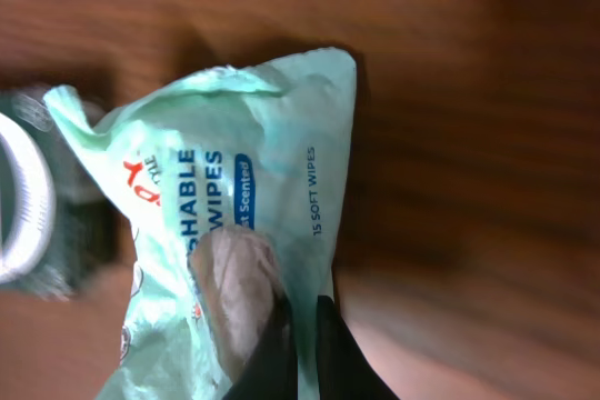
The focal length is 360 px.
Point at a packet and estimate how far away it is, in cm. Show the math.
Position in the image: (29, 220)
Endpoints: (29, 89), (29, 292)
Size in the image = 292 - 89 = 203 px
Physical size ~ 6.3 cm
Depth = focal length * physical size / size in the image = 360 * 6.3 / 203 = 11.2 cm
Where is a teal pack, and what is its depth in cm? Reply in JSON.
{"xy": [222, 153], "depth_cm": 9.1}
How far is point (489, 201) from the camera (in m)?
0.10
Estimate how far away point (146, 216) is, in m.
0.09
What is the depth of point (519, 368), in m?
0.10
